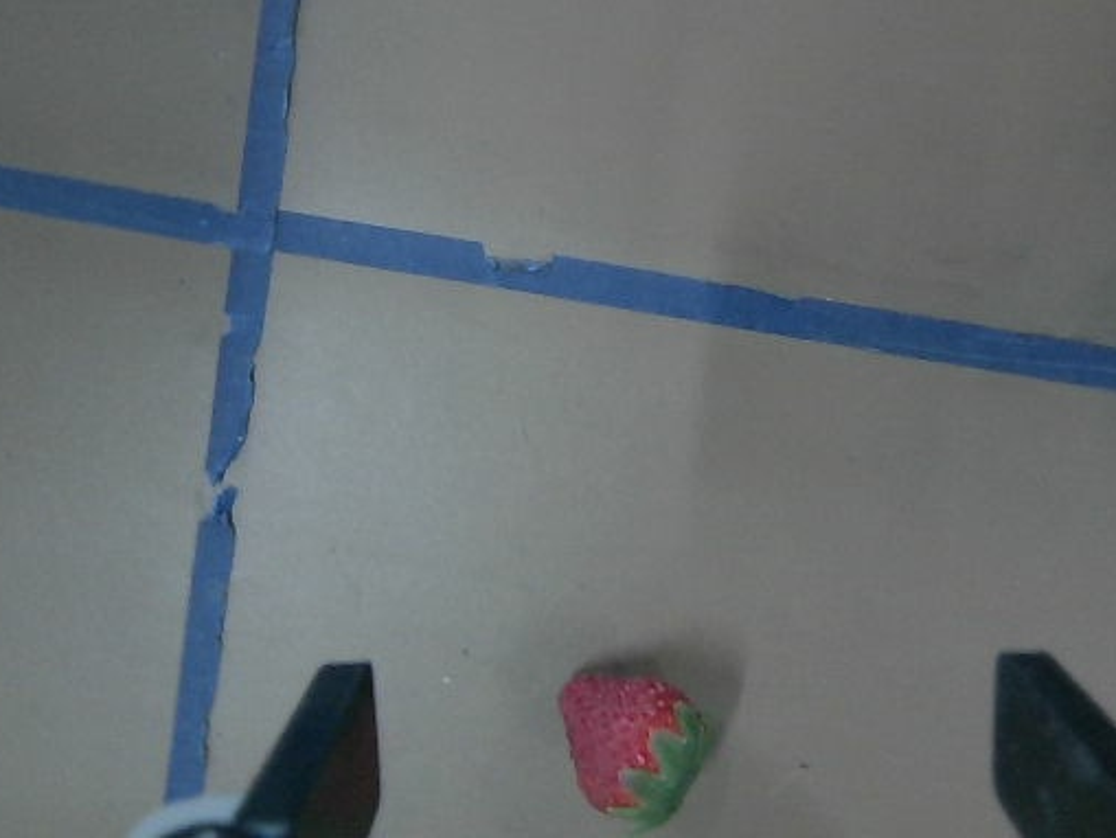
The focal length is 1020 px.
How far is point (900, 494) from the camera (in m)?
0.239
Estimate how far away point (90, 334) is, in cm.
24.6
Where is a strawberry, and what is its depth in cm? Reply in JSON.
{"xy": [639, 738], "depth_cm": 22.4}
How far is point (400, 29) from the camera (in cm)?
23.2
